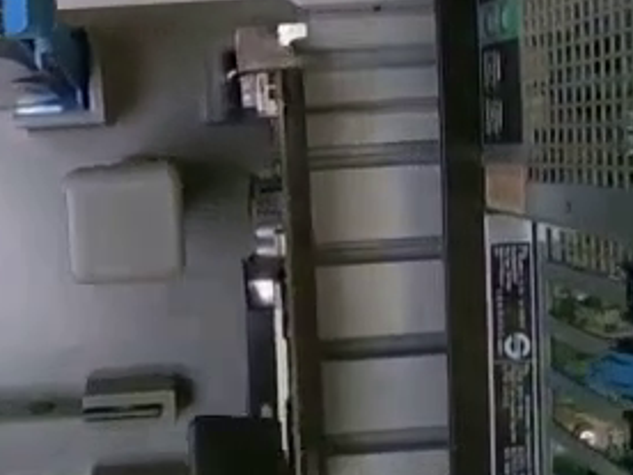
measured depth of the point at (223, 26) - 356 millimeters.
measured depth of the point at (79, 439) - 358 millimeters.
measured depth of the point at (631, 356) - 251 millimeters.
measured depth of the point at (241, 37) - 238 millimeters.
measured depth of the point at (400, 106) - 378 millimeters.
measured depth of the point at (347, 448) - 388 millimeters.
